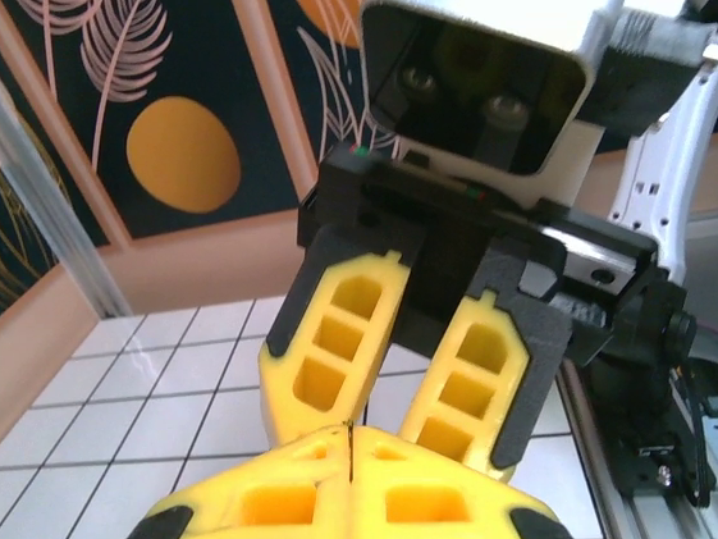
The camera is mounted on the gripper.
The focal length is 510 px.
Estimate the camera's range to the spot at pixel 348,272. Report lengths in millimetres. Roughly 128 mm.
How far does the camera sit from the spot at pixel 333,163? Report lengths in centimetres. Looks like 14.0 cm.
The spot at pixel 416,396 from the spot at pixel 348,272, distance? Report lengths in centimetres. 3.5 cm or so.
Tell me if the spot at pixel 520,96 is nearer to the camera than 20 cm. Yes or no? yes
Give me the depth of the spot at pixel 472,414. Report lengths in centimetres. 12.1 cm.
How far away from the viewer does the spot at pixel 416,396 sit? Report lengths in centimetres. Roughly 11.5 cm from the viewpoint.
